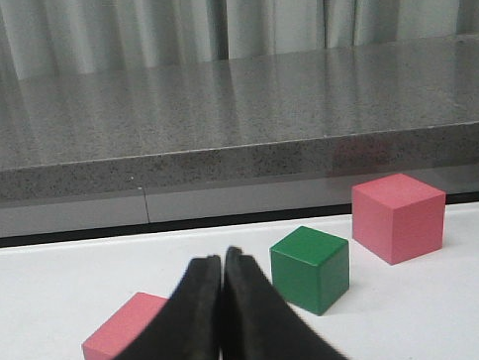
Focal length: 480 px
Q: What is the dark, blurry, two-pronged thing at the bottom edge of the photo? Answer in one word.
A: gripper
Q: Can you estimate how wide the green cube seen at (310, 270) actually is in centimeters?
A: 6.7 cm
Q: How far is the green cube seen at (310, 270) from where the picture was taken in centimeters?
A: 39.4 cm
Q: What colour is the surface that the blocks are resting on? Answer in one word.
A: white
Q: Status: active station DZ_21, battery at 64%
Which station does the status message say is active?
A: DZ_21
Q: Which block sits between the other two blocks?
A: the green block
